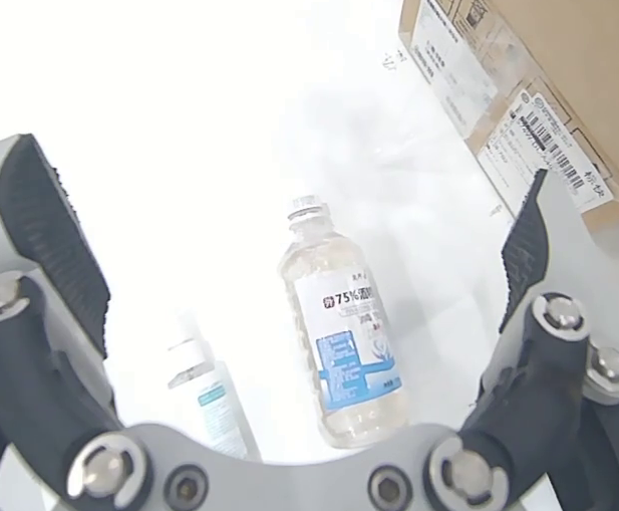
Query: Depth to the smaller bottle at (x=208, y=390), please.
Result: around 0.385 m
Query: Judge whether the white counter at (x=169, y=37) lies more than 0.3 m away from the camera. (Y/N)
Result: Y
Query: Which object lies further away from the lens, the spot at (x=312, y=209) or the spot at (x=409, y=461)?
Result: the spot at (x=312, y=209)
